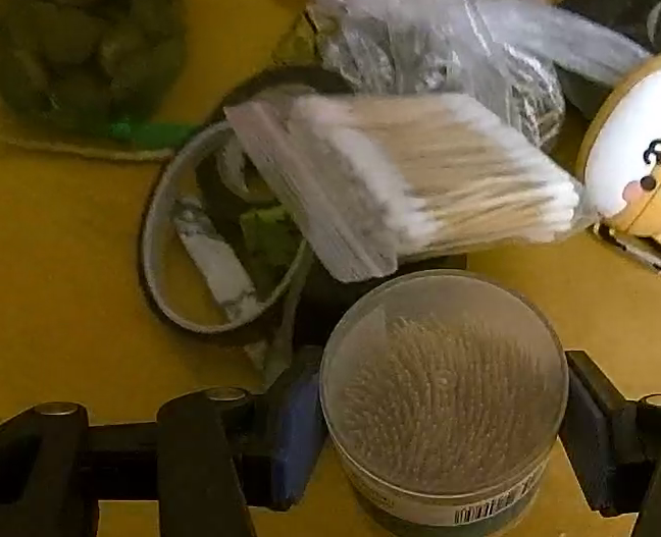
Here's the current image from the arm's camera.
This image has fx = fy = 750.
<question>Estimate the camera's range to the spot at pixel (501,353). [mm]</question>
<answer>127</answer>
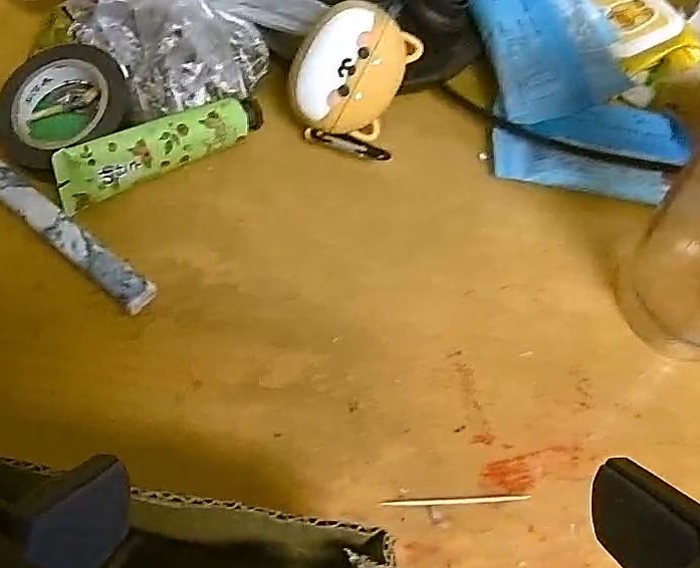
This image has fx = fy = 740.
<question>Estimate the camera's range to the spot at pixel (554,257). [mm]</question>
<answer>372</answer>
